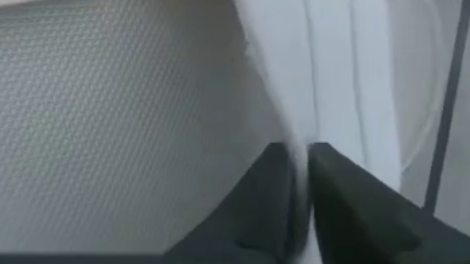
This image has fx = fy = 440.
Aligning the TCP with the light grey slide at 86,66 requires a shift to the left.
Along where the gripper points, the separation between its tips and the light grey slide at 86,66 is 0.8 in.
